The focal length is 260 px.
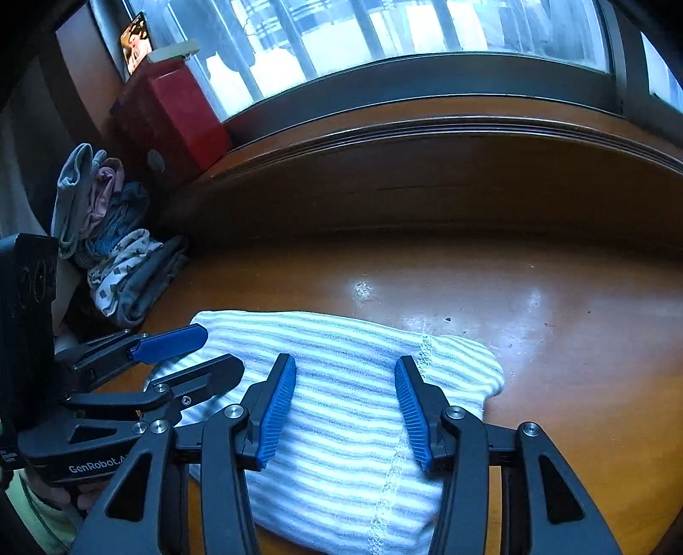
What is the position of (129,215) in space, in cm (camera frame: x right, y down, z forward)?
(-34.9, -11.7, 31.9)

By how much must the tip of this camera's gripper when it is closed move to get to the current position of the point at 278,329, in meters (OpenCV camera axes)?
(-0.041, -0.009, 0.033)

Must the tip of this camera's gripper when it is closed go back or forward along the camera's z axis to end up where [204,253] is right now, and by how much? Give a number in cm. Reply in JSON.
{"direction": "forward", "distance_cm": 25.5}

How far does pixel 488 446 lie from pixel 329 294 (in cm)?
18.3

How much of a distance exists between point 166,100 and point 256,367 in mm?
354

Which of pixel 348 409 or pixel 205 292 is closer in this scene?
pixel 348 409

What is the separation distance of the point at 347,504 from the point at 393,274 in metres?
0.18

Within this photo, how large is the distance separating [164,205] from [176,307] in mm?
174

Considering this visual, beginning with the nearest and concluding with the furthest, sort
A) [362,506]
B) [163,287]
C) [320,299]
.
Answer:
[362,506]
[320,299]
[163,287]

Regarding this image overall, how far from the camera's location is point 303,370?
141 millimetres

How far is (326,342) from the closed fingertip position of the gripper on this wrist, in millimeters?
20

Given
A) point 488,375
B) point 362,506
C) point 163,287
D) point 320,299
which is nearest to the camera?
point 362,506

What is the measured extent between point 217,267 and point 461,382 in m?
0.33

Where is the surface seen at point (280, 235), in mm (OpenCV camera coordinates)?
(-75, -64, 317)

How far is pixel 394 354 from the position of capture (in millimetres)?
136

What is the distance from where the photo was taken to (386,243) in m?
0.25

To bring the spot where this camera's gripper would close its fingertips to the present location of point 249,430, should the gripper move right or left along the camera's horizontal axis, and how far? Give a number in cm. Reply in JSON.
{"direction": "left", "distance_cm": 3.3}

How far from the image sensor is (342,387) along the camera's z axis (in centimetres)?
13.2

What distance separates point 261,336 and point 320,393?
0.187 ft

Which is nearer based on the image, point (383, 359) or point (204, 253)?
point (383, 359)

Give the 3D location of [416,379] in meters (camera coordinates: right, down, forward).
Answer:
(0.033, 0.041, 0.107)

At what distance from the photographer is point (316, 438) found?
117 millimetres

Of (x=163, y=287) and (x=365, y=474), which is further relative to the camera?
(x=163, y=287)

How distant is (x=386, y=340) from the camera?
0.462 ft

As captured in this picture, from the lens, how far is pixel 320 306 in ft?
0.75

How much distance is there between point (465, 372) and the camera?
125 mm

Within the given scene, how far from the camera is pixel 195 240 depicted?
0.38 metres
